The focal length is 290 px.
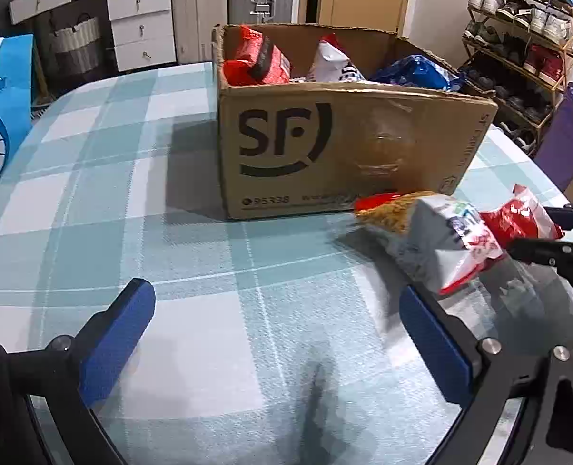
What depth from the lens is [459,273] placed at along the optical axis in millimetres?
141

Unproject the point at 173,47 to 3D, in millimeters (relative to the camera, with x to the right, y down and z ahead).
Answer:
(-614, -993, 1274)

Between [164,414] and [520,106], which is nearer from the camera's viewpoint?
[164,414]

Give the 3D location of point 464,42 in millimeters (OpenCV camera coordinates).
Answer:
(1047, -1046, 1183)

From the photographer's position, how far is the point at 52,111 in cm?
31.0

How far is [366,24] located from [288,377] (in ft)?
7.83

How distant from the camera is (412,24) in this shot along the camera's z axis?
1.86 meters

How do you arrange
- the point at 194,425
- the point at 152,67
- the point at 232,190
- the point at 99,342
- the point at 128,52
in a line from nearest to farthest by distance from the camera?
the point at 99,342, the point at 194,425, the point at 232,190, the point at 128,52, the point at 152,67

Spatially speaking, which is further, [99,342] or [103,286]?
[103,286]

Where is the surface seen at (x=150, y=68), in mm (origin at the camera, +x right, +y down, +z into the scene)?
(-774, -913, 1339)

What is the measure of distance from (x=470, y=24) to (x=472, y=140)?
170.0cm

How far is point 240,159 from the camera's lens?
0.534 ft

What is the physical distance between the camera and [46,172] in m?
0.23

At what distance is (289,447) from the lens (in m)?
0.12

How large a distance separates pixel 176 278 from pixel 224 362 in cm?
6.3

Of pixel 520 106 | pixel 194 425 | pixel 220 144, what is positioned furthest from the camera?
pixel 520 106

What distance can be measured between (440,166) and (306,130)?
0.12 metres

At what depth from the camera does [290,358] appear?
0.496 ft

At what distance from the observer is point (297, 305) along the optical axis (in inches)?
6.77

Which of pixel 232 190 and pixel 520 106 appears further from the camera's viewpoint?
pixel 520 106

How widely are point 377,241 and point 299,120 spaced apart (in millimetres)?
106

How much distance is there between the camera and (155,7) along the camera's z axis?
1.05 metres

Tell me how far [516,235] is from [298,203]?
0.16 m
